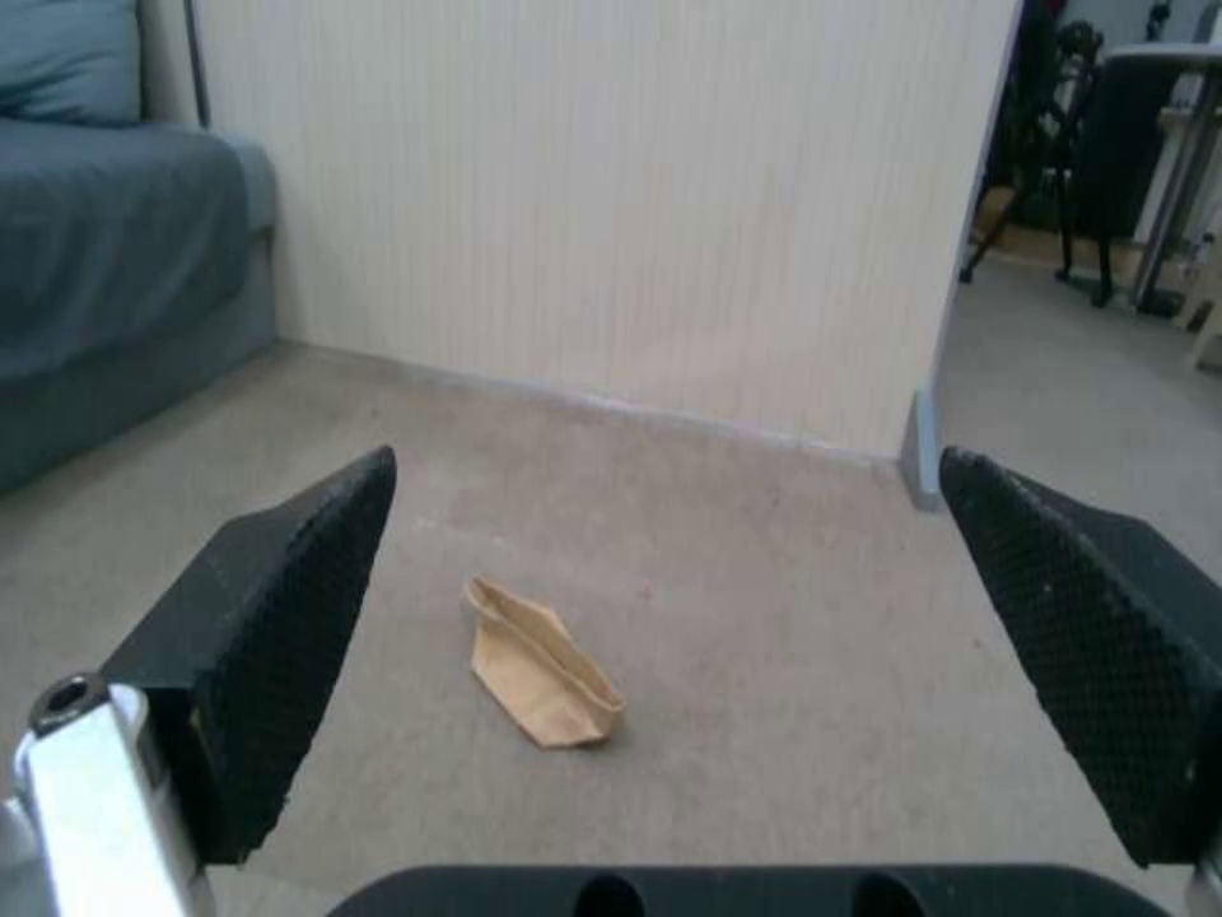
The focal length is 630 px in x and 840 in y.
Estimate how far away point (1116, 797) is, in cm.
8.3
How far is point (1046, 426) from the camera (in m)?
1.328
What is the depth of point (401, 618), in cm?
66.2
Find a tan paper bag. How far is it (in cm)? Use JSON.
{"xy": [541, 662], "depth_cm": 60.8}
